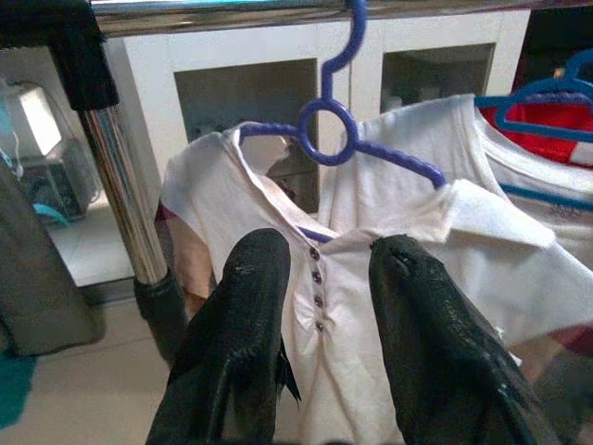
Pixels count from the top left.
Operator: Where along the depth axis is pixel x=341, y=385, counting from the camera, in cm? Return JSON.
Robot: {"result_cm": 29.8}
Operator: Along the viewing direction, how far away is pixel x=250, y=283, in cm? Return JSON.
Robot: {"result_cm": 7.3}
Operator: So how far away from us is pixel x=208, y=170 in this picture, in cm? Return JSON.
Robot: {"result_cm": 29.0}
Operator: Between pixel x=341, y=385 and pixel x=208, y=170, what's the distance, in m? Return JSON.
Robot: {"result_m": 0.199}
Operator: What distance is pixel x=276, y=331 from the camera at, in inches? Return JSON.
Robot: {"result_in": 2.7}
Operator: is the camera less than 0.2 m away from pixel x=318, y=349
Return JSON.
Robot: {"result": false}
